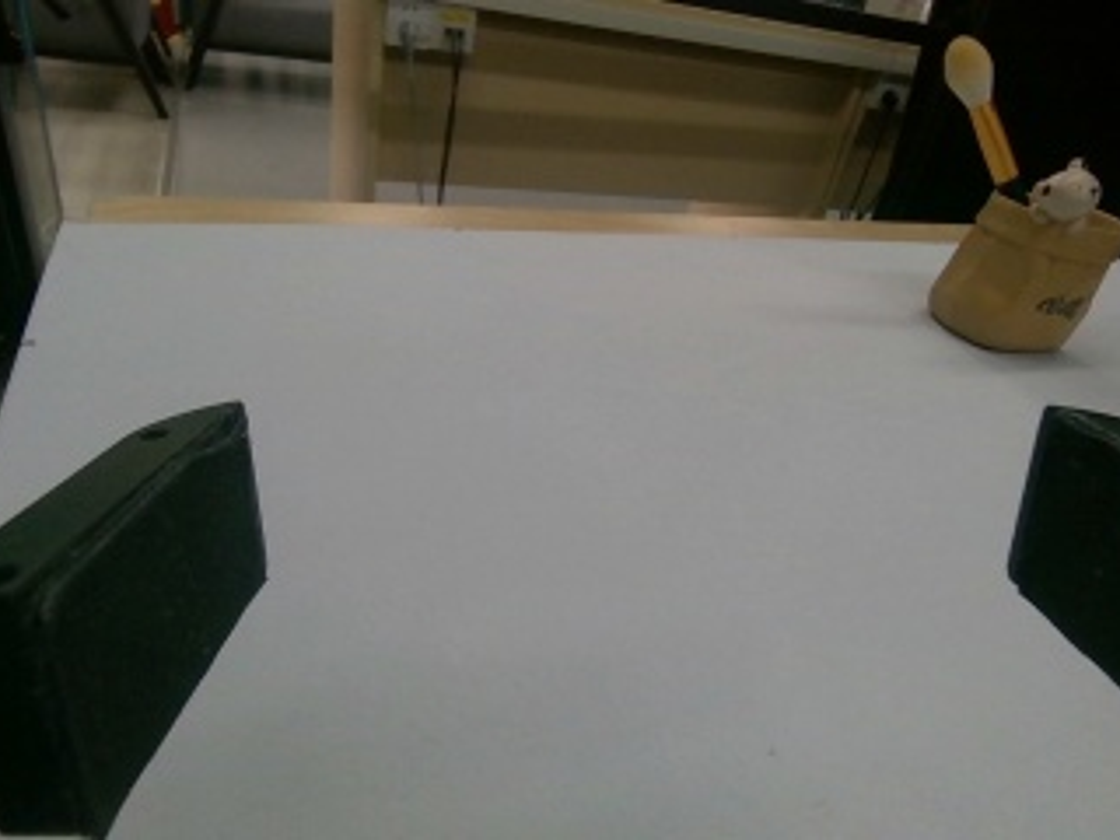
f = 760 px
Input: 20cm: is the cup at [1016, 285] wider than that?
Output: no
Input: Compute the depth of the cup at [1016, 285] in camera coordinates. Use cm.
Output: Maybe 41.9cm.
